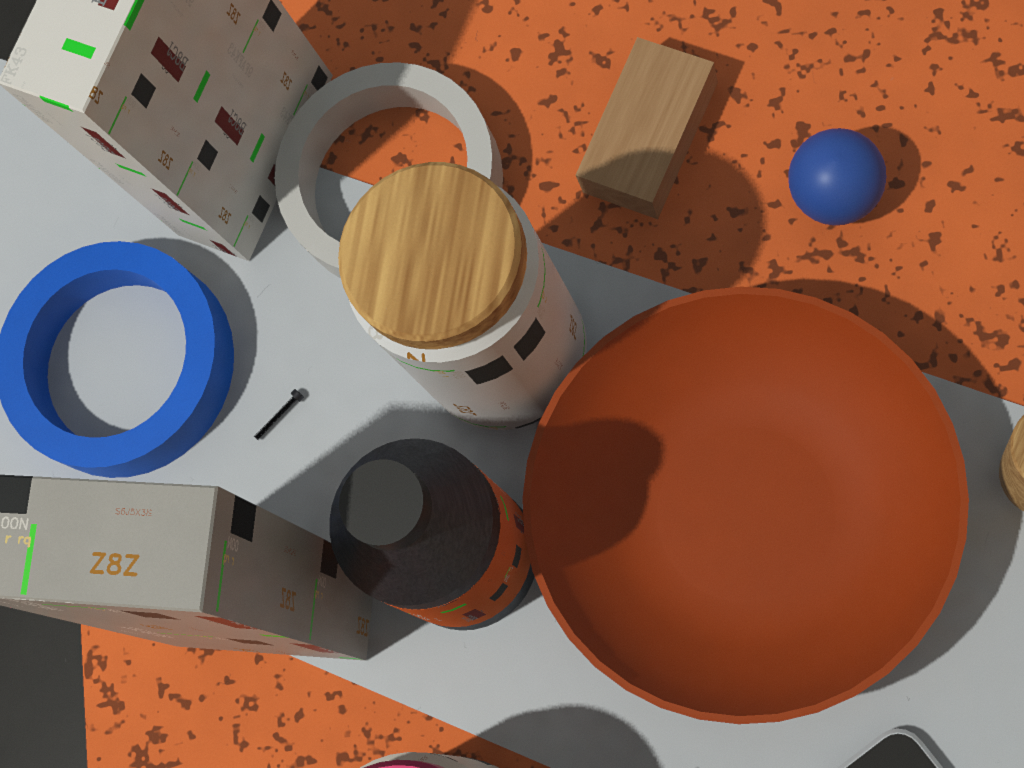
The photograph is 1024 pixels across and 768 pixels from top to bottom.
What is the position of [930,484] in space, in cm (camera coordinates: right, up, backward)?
(16.2, -3.9, -65.0)

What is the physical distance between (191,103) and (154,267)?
103 mm

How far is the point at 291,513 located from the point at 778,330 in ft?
0.728

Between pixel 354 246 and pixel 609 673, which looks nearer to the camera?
pixel 354 246

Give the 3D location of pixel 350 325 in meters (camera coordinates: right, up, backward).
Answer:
(-0.071, 0.026, -0.740)

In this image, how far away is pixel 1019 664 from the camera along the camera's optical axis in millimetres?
652

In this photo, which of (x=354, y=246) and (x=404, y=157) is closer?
(x=354, y=246)

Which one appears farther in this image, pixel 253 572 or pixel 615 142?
pixel 615 142

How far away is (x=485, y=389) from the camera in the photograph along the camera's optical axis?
0.641 metres

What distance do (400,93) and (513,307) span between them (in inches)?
7.39

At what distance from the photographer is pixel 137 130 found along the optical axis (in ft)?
2.068

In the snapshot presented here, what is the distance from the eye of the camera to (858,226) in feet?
2.321

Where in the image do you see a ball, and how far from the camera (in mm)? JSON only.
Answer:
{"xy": [837, 176], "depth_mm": 674}

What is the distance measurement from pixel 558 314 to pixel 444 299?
7.3 cm

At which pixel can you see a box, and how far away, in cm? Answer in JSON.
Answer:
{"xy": [176, 567], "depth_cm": 52.9}

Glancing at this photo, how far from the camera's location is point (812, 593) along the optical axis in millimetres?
669

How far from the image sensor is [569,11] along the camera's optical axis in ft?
2.484

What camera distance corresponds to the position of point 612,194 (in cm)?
71.8

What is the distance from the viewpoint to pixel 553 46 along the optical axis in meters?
0.754
